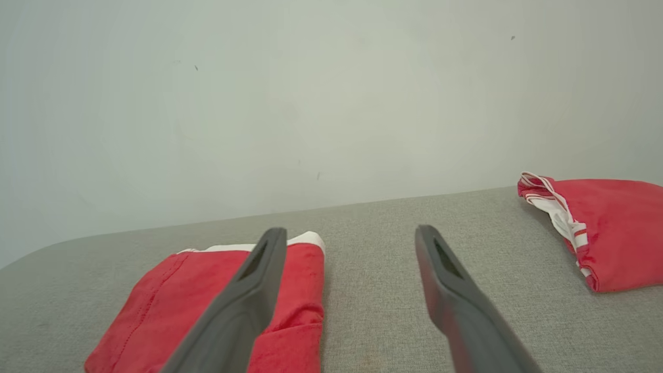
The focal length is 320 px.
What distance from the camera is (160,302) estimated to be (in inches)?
10.34

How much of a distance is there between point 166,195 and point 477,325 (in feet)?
2.58

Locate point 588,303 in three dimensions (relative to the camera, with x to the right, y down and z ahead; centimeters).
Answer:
(20.2, 9.2, 23.1)

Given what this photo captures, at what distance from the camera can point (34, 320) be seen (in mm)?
363

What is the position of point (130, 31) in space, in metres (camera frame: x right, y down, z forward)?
(-0.365, -0.282, 0.626)

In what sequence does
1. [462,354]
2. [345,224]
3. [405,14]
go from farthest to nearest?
[405,14]
[345,224]
[462,354]

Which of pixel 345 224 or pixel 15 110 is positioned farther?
pixel 15 110

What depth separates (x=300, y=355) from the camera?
0.717 feet

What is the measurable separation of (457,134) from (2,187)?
105.6 cm

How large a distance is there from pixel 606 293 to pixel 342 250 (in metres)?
0.25

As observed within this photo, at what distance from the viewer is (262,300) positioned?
8.4cm

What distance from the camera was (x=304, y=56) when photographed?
0.59 metres

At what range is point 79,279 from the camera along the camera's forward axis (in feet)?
1.41

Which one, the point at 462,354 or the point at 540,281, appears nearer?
the point at 462,354

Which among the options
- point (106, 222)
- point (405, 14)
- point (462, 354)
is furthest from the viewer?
point (106, 222)

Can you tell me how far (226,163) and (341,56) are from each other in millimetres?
317

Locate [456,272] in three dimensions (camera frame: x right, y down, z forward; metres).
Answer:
(0.034, 0.024, 0.085)

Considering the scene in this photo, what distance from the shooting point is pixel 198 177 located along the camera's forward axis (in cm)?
71.8

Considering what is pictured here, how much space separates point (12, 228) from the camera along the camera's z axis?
0.86 meters

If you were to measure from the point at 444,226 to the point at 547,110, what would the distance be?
0.36 metres

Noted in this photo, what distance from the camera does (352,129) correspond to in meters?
0.62

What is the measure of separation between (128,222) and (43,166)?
0.22m
